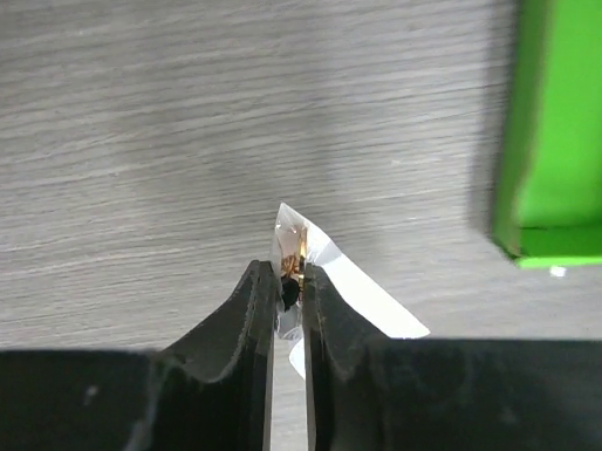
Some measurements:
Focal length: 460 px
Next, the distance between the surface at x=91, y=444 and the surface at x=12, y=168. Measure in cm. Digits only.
17.9
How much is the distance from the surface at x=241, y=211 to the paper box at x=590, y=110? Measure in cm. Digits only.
14.8
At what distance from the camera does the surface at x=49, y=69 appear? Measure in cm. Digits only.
16.4
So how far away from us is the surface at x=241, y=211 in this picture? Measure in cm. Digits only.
18.9
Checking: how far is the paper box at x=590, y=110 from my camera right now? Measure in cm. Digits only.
18.5
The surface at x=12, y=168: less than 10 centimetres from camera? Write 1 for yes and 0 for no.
0
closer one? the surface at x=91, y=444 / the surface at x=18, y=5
surface at x=91, y=444
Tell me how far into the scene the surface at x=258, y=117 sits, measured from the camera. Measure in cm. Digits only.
17.6
